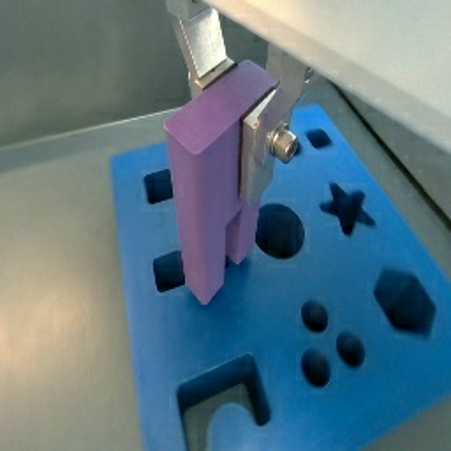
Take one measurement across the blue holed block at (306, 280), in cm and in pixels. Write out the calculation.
True size ~ 22.9 cm
Edges: (127, 302), (433, 266)
Size in the image = sqrt((433 - 127)**2 + (302 - 266)**2) = 308 px
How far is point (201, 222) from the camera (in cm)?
13.4
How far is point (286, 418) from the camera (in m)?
0.16
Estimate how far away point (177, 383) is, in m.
0.17
